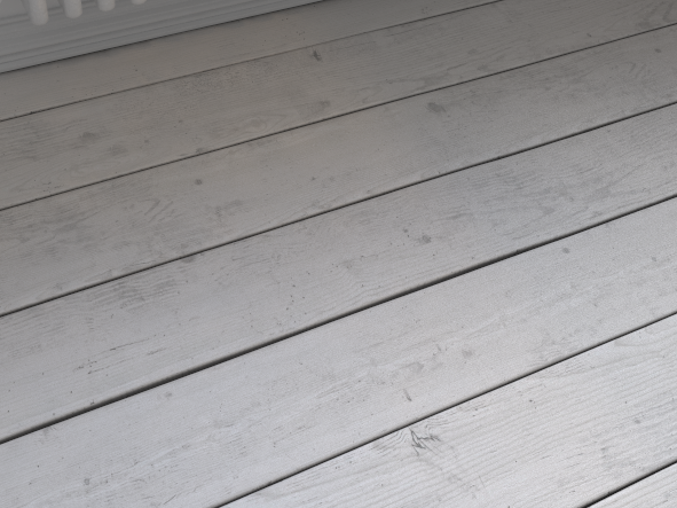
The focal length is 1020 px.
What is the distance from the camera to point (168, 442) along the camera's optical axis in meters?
1.17

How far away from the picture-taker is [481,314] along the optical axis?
1.32 m

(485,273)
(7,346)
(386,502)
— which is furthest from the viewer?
(485,273)

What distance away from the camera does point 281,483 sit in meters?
1.15

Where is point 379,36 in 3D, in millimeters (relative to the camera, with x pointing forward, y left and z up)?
(1692, -69, 367)

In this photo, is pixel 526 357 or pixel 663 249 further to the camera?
pixel 663 249

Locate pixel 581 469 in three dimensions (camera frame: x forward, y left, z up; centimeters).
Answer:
(119, -28, -25)

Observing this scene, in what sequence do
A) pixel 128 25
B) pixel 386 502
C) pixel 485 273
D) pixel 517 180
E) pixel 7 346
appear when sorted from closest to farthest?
pixel 386 502
pixel 7 346
pixel 485 273
pixel 517 180
pixel 128 25

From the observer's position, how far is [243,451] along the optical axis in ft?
3.85

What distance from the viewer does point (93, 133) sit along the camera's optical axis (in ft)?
4.88

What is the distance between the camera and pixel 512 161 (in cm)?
152

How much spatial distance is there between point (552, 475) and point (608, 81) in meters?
0.75

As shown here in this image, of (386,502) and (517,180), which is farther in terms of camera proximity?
(517,180)

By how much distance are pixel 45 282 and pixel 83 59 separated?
17.7 inches

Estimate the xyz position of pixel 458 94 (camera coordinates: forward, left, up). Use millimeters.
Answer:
(1610, -193, 255)

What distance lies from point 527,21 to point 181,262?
31.4 inches

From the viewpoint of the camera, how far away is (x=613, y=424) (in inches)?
48.4

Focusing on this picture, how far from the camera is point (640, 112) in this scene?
1.62 meters

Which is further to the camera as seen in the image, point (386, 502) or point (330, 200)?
point (330, 200)

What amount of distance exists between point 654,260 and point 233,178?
0.60 meters

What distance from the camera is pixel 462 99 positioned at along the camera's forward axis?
1.60 m

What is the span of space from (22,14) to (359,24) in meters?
0.54

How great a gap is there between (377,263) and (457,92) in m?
0.39
